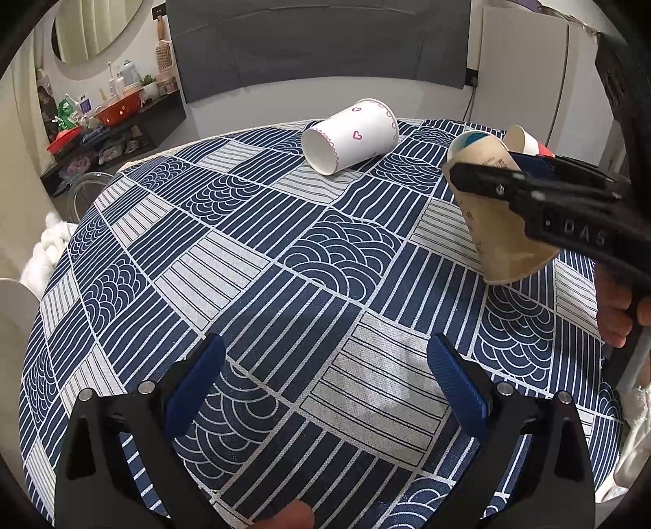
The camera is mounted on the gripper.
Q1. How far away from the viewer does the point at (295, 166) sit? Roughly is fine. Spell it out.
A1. twenty-seven centimetres

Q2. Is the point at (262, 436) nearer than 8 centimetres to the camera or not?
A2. no

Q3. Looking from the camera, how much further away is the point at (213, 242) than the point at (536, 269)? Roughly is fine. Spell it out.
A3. nine centimetres

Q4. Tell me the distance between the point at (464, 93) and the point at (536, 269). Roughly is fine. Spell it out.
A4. one hundred fifteen centimetres

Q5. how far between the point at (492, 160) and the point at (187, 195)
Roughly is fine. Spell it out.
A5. twenty-nine centimetres

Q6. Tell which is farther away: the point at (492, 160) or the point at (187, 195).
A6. the point at (187, 195)

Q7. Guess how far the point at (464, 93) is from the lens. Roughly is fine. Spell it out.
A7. eighty centimetres

